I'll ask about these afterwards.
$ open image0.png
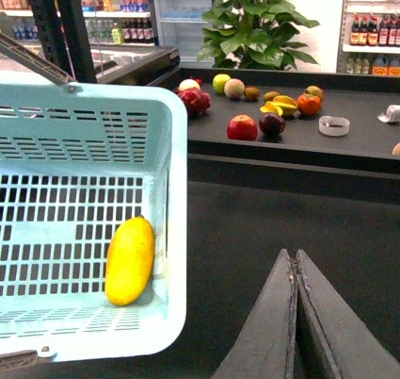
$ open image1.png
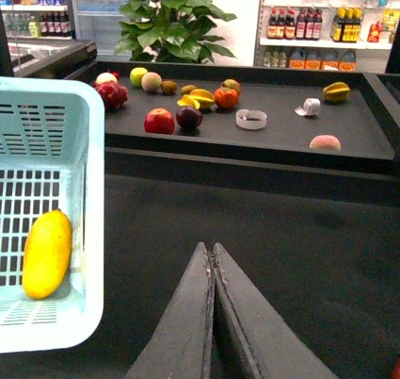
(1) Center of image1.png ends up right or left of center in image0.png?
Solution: right
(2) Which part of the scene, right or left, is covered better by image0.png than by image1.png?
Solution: left
